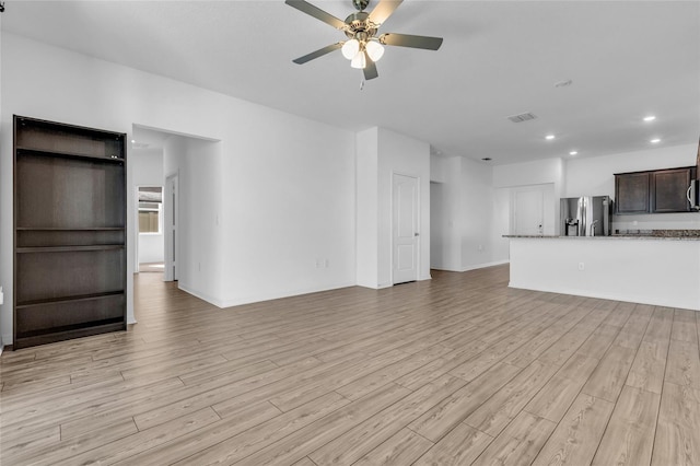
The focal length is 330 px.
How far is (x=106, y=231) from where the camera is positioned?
3.56m

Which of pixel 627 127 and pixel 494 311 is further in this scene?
pixel 627 127

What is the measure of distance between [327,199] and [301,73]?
7.43 ft

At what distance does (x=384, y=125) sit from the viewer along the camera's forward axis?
5.62m

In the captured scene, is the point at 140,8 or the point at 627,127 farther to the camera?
the point at 627,127

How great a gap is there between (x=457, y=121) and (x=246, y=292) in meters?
4.30

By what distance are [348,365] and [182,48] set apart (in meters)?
3.36

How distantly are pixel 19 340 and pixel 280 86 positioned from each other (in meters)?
3.66

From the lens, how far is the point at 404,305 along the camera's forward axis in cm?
448

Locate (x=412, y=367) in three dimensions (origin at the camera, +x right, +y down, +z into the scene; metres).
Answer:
(0.48, 1.03, 2.51)

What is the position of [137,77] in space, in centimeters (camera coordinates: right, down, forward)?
(-240, -176, 368)

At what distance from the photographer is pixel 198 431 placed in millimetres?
1719

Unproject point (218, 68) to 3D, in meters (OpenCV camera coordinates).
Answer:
(-1.46, -1.82, 3.62)

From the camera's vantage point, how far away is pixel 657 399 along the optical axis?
2035 millimetres

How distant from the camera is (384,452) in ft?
5.13

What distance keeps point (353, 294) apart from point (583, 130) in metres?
4.99

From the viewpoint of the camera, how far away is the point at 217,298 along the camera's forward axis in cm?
448

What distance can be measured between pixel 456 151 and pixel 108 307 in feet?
23.0

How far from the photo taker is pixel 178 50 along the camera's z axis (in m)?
3.26

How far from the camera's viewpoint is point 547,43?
309 cm

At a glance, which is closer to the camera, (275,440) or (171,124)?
(275,440)

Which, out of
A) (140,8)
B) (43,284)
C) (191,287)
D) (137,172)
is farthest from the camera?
(137,172)

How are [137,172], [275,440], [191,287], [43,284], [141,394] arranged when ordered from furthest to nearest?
[137,172], [191,287], [43,284], [141,394], [275,440]
